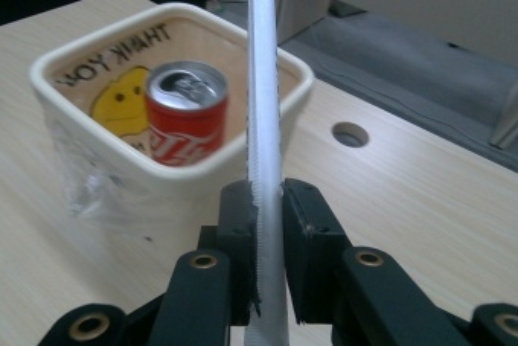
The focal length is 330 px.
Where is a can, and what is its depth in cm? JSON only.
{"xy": [185, 83], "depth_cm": 22.0}
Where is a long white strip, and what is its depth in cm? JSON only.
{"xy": [265, 331], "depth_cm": 7.9}
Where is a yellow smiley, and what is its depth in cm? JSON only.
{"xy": [118, 112], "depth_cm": 30.2}
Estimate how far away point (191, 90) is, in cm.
21.4
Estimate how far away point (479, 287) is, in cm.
30.9
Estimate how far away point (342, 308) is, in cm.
6.9
